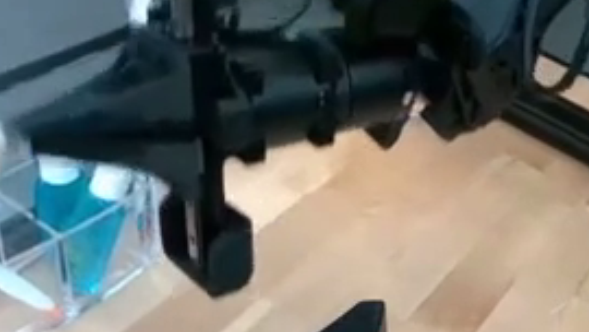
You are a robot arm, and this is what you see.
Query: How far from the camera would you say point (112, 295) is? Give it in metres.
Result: 0.521 m
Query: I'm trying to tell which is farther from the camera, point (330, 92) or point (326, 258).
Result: point (326, 258)
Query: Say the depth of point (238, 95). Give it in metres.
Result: 0.330 m
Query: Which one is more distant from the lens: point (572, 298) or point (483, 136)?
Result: point (483, 136)
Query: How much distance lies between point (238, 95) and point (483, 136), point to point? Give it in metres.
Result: 0.461 m
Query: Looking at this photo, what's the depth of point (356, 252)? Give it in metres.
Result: 0.578 m
